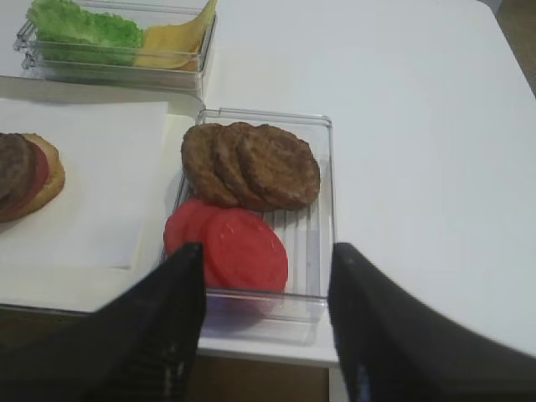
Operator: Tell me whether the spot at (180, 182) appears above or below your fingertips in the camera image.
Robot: In the camera image, the spot at (180, 182) is above the fingertips.
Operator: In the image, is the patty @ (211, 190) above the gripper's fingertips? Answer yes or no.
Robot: Yes.
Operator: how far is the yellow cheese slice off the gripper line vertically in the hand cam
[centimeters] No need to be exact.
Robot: Target offset 4 centimeters up.
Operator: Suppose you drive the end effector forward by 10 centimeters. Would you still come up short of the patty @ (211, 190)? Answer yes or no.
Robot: yes
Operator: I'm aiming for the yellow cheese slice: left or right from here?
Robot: Easy: left.
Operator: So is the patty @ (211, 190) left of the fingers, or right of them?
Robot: For the patty @ (211, 190), it's left.
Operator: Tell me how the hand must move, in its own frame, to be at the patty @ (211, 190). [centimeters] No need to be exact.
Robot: Shift 5 centimeters left, 6 centimeters down and 21 centimeters forward.
